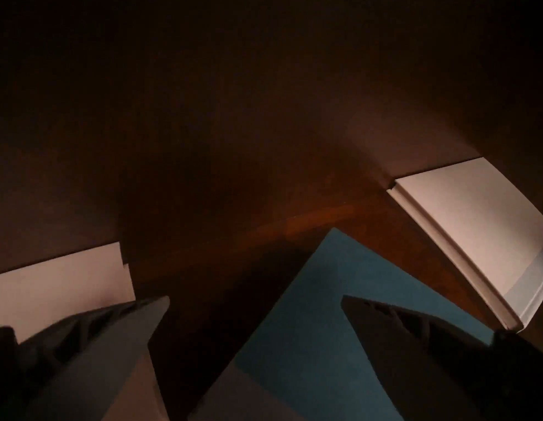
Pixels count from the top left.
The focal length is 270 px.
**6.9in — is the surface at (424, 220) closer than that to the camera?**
No.

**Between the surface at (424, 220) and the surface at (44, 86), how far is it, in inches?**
12.7

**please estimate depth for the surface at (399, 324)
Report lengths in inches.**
3.0

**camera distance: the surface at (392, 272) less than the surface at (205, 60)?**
No.

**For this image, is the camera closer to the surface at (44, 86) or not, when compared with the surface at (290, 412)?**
Yes.

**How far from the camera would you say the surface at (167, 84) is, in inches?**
4.6

